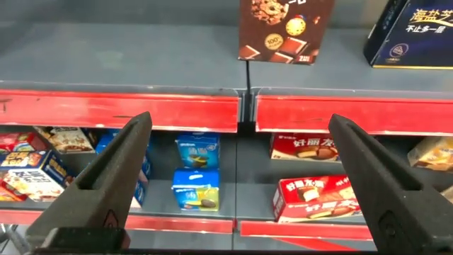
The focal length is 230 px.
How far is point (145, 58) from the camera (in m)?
0.29
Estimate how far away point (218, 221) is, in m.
0.56
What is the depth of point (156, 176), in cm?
62.2
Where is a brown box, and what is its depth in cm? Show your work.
Pixel: (284, 28)
Opposite edges: (238, 30), (323, 32)
Span in pixels = √((323 - 238)² + (32 - 30)²) = 85 px
Actual span ≈ 9.1 cm
Depth = focal length × actual span / span in pixels = 230 × 9.1 / 85 = 24.6 cm
